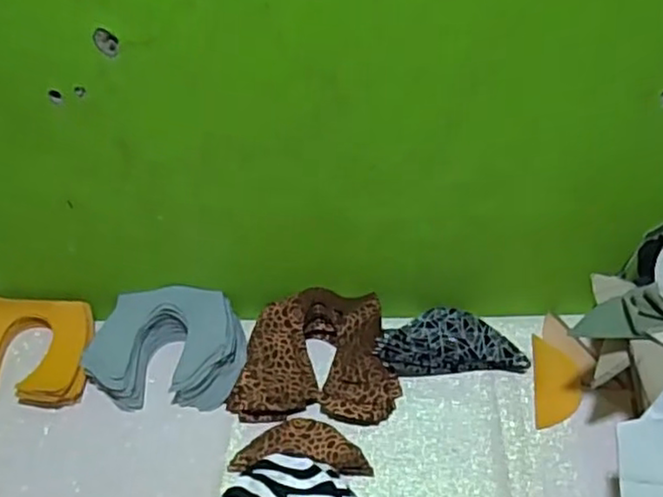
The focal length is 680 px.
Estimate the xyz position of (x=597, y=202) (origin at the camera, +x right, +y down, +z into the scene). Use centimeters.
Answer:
(24.8, -4.3, 63.5)

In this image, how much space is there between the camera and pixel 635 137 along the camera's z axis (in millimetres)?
575

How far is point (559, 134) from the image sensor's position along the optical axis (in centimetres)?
57.9

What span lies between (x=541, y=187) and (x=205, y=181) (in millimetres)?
308

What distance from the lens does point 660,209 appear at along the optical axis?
2.076 ft

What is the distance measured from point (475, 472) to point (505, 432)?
5.2cm

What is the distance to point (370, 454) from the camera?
2.053 feet

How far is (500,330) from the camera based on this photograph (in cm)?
72.0

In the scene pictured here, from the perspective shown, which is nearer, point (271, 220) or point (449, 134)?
point (449, 134)

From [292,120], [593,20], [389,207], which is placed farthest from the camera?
[389,207]

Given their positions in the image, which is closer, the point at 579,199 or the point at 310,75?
the point at 310,75

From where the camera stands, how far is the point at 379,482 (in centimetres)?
60.8

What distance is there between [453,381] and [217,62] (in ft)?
1.252

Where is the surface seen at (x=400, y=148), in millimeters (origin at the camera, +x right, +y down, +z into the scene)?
(60, -87, 587)

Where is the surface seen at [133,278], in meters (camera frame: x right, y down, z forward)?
(-0.211, 0.032, 0.726)

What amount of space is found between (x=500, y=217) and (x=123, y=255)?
383 millimetres

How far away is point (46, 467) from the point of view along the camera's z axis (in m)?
0.654

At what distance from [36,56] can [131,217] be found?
17.8 cm

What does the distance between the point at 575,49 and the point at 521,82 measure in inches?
1.85

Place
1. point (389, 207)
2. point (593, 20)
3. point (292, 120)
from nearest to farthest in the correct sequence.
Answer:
point (593, 20)
point (292, 120)
point (389, 207)

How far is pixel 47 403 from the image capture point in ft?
2.228

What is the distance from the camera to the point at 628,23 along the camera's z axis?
0.516 meters

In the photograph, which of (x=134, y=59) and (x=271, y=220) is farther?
(x=271, y=220)
